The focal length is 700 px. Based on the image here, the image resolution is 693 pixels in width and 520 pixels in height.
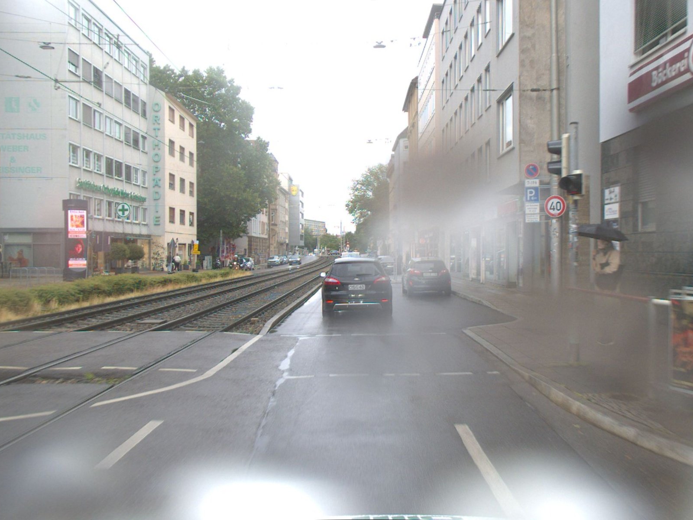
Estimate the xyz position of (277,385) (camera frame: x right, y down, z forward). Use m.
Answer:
(-0.81, 1.42, 8.36)

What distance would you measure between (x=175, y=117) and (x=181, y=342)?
210 ft

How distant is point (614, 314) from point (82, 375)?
7780 mm

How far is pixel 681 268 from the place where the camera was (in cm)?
1304

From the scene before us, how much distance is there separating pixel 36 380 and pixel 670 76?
1173 centimetres

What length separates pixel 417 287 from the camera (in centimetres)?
2691

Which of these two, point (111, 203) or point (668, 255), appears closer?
point (668, 255)

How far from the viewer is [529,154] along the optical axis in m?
20.3

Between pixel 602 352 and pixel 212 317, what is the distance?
1204cm

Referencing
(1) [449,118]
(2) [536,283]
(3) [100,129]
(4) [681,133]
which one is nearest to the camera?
(4) [681,133]

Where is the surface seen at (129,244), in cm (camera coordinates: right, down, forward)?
(-1870, -127, 6092)

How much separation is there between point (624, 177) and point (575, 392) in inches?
394

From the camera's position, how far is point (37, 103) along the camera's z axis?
161 ft

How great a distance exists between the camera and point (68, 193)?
49.2m

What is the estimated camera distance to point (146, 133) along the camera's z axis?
67.6 meters

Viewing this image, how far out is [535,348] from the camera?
1038 centimetres

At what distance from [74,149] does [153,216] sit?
56.5 feet

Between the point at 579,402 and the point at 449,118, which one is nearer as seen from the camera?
the point at 579,402

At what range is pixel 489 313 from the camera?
56.3ft

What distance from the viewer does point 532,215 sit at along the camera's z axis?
20.3 meters

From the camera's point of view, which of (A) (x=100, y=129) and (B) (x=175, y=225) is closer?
(A) (x=100, y=129)

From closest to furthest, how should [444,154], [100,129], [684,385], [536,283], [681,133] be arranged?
[684,385] → [681,133] → [536,283] → [444,154] → [100,129]

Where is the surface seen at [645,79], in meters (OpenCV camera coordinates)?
(6.10, -3.50, 14.06)
